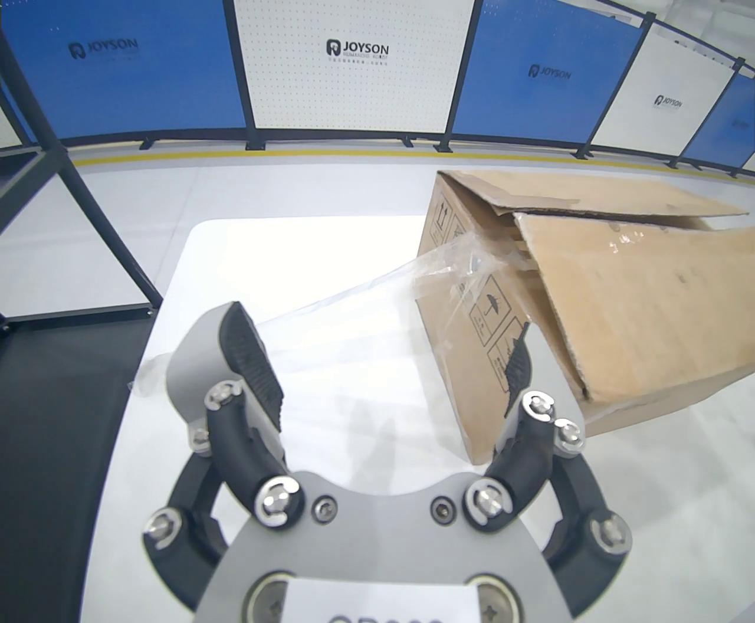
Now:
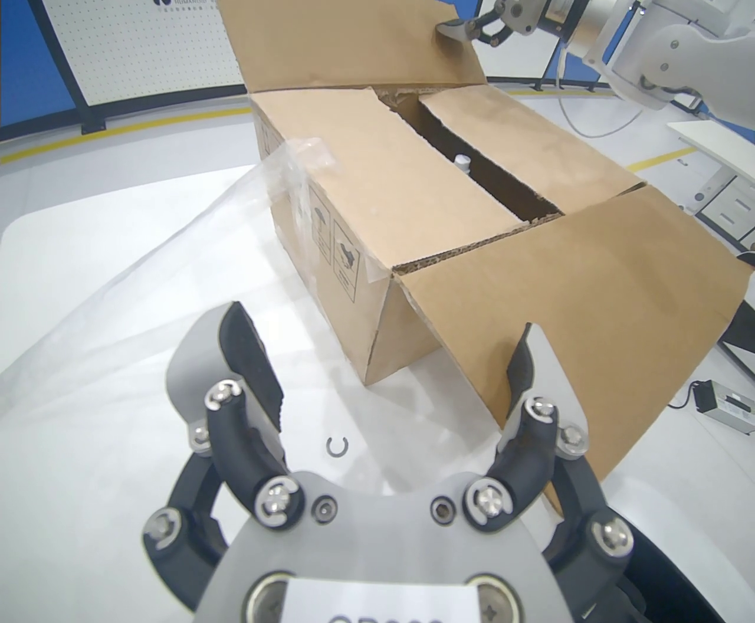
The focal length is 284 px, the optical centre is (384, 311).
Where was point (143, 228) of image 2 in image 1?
[301, 255]
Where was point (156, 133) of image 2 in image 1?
[302, 159]
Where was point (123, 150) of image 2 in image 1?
[274, 169]
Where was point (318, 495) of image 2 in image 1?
on the gripper
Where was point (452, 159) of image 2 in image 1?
hidden
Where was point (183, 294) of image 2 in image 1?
[323, 322]
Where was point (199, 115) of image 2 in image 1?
[339, 150]
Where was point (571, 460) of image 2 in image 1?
on the gripper
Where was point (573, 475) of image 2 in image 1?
on the gripper
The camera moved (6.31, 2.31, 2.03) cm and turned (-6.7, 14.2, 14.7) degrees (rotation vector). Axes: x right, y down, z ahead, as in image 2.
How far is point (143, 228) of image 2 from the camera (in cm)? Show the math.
In image 1: (301, 255)
Lens distortion: too large to triangulate
Depth by eye ~ 34.3 cm
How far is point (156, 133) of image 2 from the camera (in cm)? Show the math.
In image 1: (302, 159)
Lens distortion: too large to triangulate
Depth by eye ~ 156.8 cm
